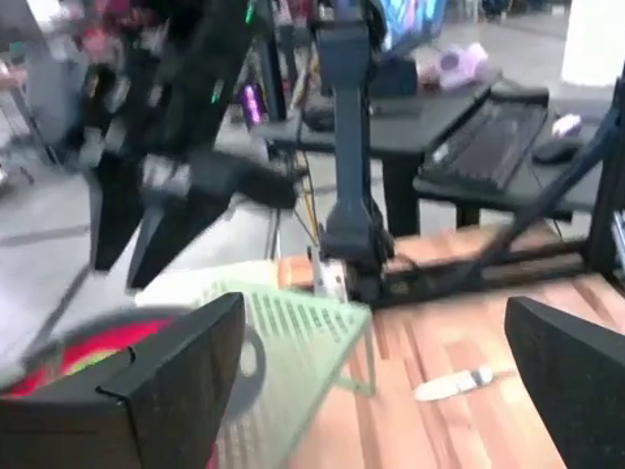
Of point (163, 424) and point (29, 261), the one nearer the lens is point (163, 424).
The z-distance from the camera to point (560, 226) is 73.3 cm.
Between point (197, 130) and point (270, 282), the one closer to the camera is point (197, 130).
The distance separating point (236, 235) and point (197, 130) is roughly 239.5 cm.
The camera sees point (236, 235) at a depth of 262.9 cm.
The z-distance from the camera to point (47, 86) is 22.6 cm.
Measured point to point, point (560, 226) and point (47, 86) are 77.7 cm apart.
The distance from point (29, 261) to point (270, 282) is 255.5 cm.
